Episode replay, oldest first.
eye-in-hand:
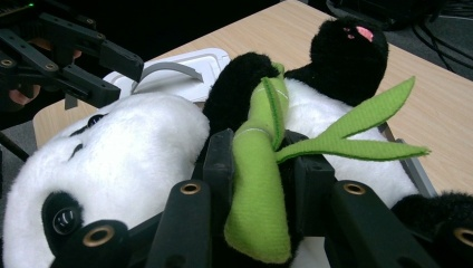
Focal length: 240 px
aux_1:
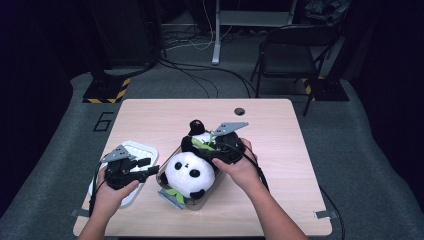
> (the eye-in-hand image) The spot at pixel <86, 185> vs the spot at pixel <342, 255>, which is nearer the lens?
spot at pixel <342, 255>
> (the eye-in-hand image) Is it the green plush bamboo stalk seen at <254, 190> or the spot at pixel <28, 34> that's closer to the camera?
green plush bamboo stalk seen at <254, 190>
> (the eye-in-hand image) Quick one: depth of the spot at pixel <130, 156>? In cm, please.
8.4
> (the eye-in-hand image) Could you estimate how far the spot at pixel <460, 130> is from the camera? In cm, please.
31.9
